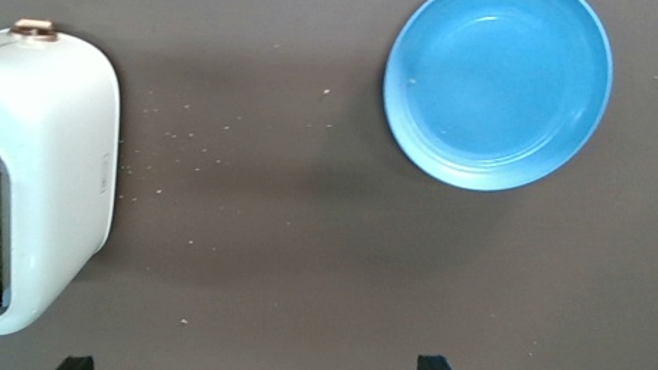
Which side border of the image, left or right, has more space between it and the white toaster?
Right.
If a vertical line through the gripper splits the frame and I delete the piece lacking the white toaster, is it the right or left piece that gets deleted?
Right.
